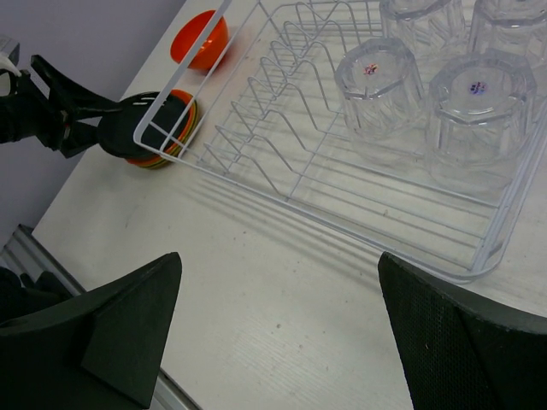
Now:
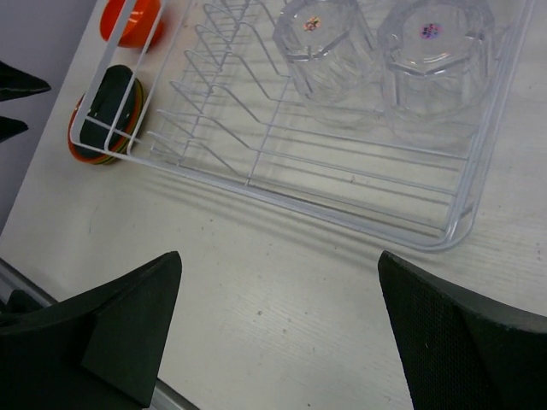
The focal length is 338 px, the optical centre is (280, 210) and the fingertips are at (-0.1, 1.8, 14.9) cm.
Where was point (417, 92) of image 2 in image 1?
[458, 141]
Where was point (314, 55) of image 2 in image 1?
[369, 95]
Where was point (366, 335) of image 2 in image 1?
[380, 361]
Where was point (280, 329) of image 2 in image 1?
[297, 344]
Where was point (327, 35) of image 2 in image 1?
[382, 81]
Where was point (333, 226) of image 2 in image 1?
[361, 253]
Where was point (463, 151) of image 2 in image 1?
[495, 200]
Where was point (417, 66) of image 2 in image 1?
[463, 116]
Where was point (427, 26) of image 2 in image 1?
[475, 83]
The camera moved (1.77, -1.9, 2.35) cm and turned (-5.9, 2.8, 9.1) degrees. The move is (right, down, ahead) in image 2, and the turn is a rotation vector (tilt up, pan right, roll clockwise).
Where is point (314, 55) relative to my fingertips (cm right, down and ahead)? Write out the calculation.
In image 1: (369, 95)
Lens distortion: small, but the parallax is too slight for a reliable depth
Estimated depth ≈ 24.3 cm
Right of the camera ≈ 2.5 cm
Down from the camera ≈ -11.3 cm
From the fingertips = (right, down, depth) - fingertips = (2.5, -11.3, 24.3) - (-0.1, 1.8, 14.9) = (2.6, -13.1, 9.4) cm
Would closing now pinch that exact spot? no
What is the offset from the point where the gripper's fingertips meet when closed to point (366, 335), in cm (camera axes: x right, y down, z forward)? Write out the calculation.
In image 1: (380, 361)
Lens distortion: small
Without the rotation = (380, 361) rotated by (5.9, -2.8, -9.1) degrees = (378, 304)
Shift in y = 304 - 335 = -31 px
Pixels from centre = 304 - 210 = 94 px
Depth = (focal length · move down - pixels from centre · move ahead) / shift = (338 · (-1.9) - 94 · 2.35) / (-31) = (-642.2 - 220.9) / (-31) = -863.1 / (-31) = 27.8 cm
Right of the camera = (x - centre x) · depth / focal length = (366 - 280) · 27.8 / 338 = 7.1 cm
Down from the camera = (y - centre y) · depth / focal length = (335 - 210) · 27.8 / 338 = 10.3 cm
From the fingertips = (right, down, depth) - fingertips = (7.1, 10.3, 27.8) - (-0.1, 1.8, 14.9) = (7.2, 8.5, 12.9) cm
Would closing now pinch that exact spot? no
